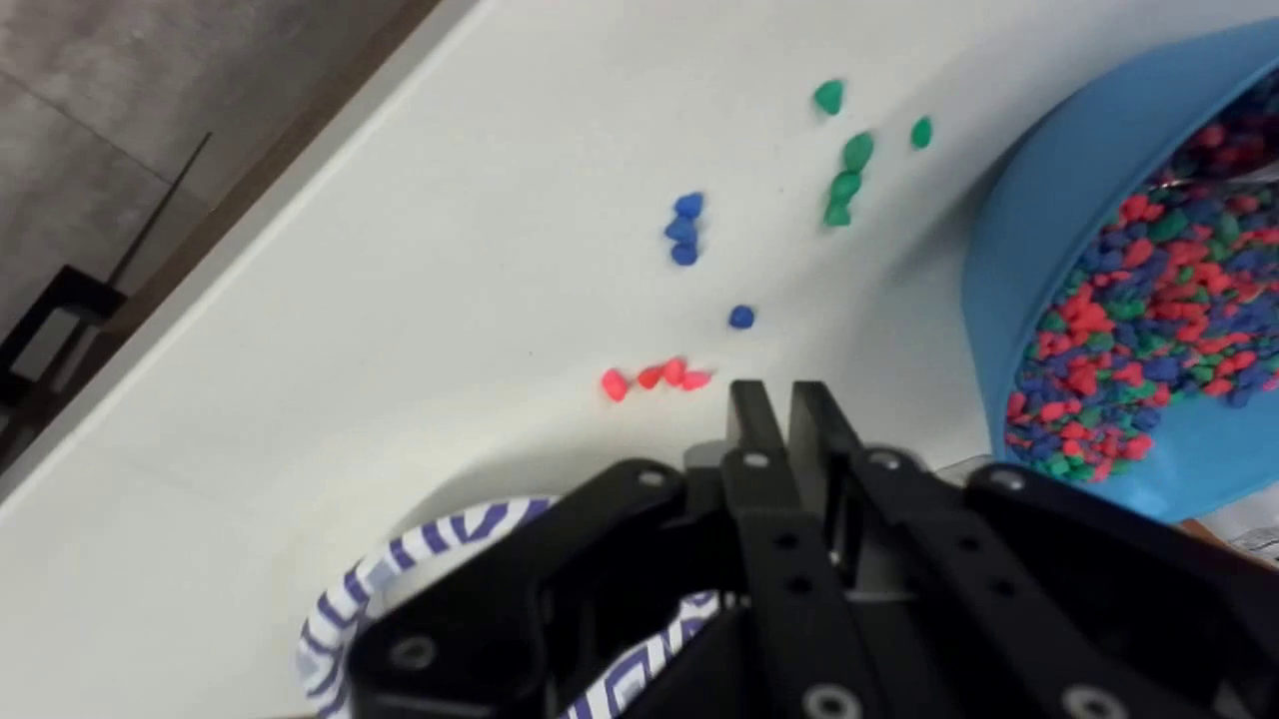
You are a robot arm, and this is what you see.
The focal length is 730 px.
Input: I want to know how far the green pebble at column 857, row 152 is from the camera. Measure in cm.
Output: 21.2
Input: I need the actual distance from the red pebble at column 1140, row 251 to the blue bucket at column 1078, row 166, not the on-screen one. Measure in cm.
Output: 5.6
